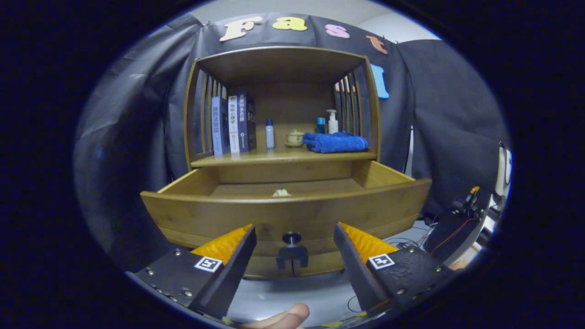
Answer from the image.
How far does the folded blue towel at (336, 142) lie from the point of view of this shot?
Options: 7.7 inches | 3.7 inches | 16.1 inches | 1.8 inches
16.1 inches
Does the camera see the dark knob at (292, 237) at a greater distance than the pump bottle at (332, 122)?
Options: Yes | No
No
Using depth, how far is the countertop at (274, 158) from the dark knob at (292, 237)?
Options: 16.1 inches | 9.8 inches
9.8 inches
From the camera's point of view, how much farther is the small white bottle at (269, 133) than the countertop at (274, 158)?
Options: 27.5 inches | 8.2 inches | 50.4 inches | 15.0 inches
8.2 inches
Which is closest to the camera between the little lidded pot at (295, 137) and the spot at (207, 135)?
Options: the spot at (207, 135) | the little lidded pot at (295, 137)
the spot at (207, 135)
